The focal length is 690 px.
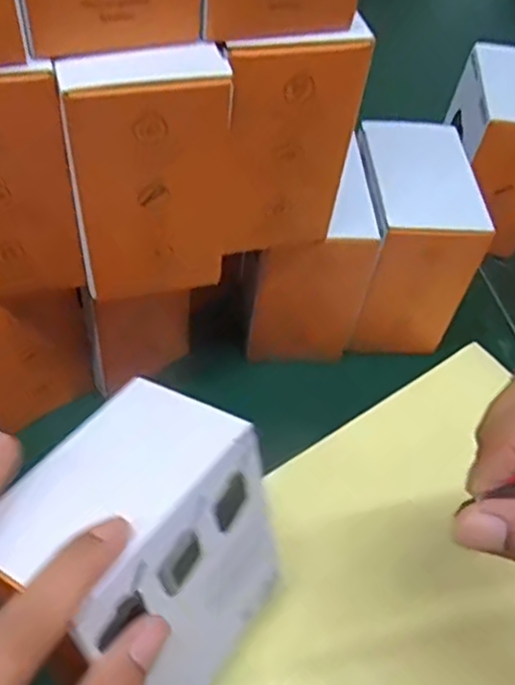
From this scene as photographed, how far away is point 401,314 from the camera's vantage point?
1.443 ft

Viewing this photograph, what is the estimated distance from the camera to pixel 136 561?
231mm

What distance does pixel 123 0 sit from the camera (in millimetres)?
243

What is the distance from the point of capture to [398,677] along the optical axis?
0.348 metres

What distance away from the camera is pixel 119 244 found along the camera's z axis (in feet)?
1.004

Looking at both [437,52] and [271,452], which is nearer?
[271,452]

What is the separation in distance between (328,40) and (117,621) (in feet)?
0.758

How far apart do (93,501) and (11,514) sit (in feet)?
0.100

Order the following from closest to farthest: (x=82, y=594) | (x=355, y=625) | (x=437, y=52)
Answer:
1. (x=82, y=594)
2. (x=355, y=625)
3. (x=437, y=52)

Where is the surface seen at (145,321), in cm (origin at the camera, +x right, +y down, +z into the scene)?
(-6.6, -1.2, 40.1)

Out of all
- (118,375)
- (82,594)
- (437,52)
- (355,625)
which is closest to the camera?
(82,594)

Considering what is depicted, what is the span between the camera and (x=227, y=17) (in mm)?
262

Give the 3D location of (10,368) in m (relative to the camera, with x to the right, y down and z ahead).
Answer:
(-0.133, 0.014, 0.368)

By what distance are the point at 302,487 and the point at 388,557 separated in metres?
0.060

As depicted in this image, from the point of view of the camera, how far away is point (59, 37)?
24.7 cm

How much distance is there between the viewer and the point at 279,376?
46.5cm

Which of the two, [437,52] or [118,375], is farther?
[437,52]

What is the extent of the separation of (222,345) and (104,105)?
0.741 feet

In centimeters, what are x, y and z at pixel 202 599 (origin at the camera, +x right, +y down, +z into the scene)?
(-2.2, 10.3, 27.2)

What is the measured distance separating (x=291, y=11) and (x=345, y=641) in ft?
0.972

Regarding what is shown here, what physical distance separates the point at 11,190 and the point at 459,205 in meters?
0.260

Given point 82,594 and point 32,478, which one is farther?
point 32,478

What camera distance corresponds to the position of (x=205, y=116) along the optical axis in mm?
266
